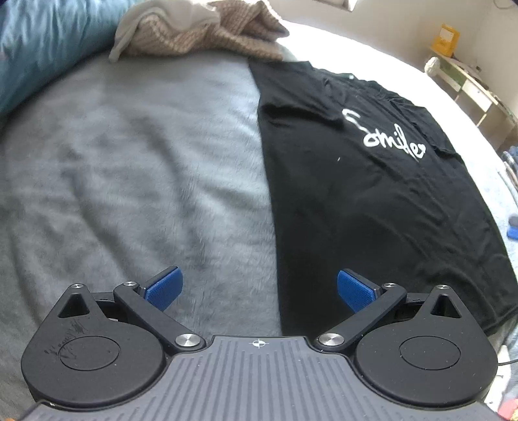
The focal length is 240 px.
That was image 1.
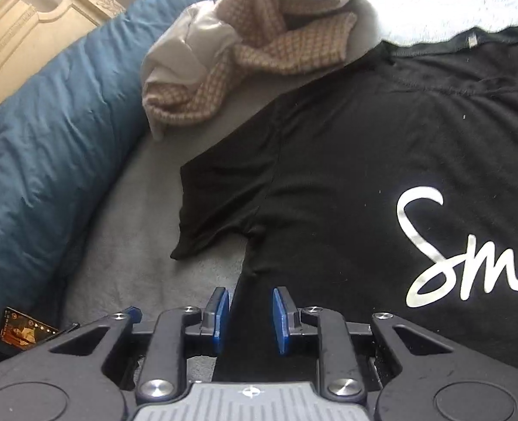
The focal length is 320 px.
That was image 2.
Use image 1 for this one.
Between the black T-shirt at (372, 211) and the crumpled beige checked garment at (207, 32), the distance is 47.5 cm.
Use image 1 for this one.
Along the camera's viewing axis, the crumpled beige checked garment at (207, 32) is 40.6 cm out.
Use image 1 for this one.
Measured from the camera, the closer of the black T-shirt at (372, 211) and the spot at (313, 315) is the spot at (313, 315).
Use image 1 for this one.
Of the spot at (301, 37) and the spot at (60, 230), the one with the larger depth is the spot at (301, 37).
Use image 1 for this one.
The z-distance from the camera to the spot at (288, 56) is 48.0 cm.
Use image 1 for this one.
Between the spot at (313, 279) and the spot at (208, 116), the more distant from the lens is the spot at (208, 116).
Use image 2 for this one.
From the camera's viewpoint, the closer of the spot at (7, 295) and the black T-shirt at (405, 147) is the black T-shirt at (405, 147).
